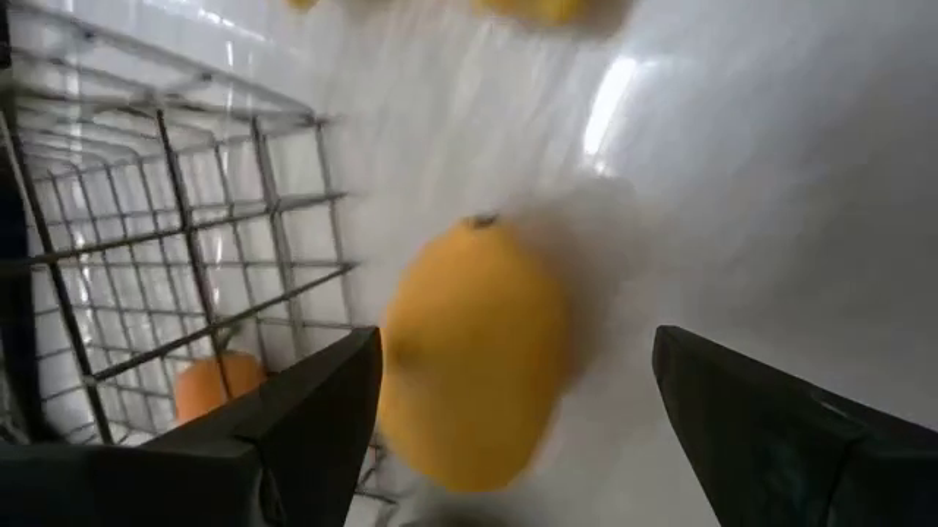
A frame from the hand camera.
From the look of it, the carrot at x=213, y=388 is 17.6 centimetres from the camera.
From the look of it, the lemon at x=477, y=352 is 11.8 centimetres from the camera.
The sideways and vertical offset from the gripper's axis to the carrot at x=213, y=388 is 10.8 centimetres to the left and 4.7 centimetres down.
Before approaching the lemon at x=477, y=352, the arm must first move 0.9 centimetres to the left and 0.4 centimetres down.
